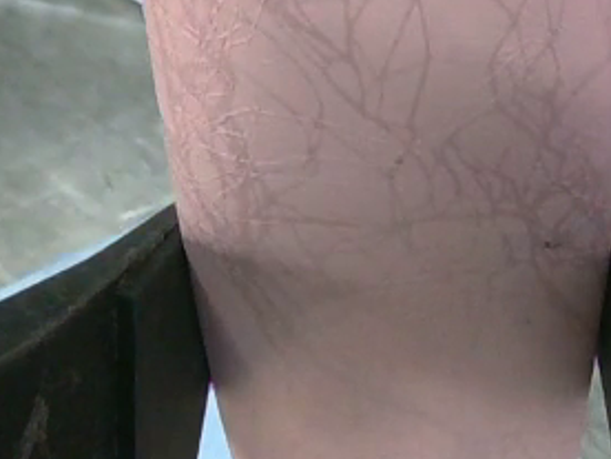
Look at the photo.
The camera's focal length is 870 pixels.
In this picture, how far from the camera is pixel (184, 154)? 4.5 inches.
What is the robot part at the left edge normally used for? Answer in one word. Grasping
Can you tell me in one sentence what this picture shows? A close-up of pinkish, hairy skin, apparently part of a person's limb, between dark gripper fingers, with a grey surface and some pale blue behind.
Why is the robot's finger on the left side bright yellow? It's black, not yellow.
